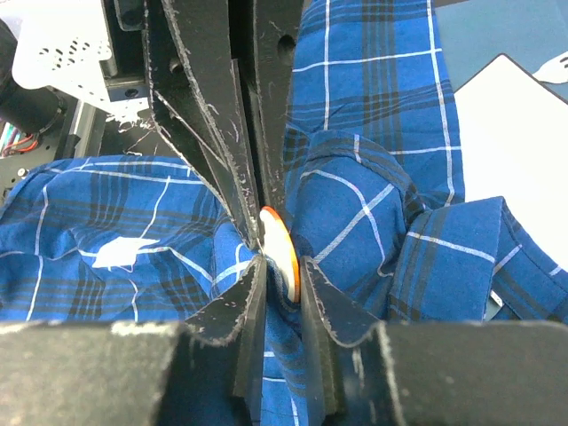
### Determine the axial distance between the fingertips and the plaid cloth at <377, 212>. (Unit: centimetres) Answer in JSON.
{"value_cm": 4}

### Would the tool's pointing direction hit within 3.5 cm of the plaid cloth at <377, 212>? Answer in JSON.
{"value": false}

